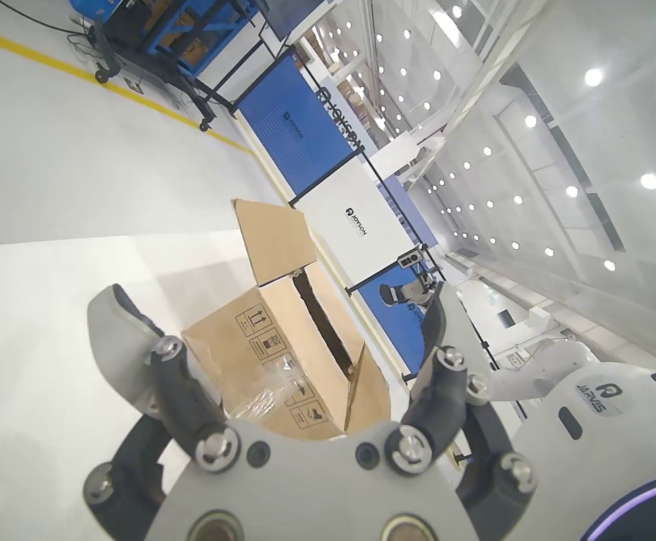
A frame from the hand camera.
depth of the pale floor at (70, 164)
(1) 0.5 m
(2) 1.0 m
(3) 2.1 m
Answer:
(2) 1.0 m
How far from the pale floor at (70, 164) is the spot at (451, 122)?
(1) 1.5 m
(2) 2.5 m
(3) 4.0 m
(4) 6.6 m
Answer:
(4) 6.6 m
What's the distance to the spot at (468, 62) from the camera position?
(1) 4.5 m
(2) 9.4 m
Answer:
(1) 4.5 m
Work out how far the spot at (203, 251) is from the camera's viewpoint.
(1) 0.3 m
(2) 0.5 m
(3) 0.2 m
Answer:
(2) 0.5 m
